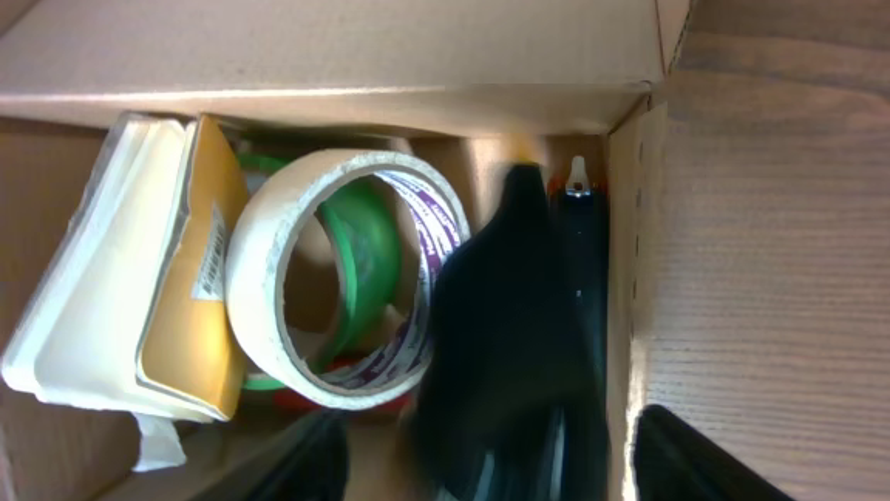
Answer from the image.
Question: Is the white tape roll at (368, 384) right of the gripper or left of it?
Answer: Should be left.

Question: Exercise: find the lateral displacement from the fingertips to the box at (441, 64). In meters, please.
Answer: Maybe 0.012 meters to the left.

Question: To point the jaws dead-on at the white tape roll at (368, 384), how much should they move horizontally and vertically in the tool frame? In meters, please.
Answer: Go 0.045 meters to the left and 0.046 meters down.

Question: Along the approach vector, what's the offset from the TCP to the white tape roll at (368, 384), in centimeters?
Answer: Approximately 7.6 centimeters.

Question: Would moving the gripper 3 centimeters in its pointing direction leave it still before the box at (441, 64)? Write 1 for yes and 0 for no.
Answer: 1

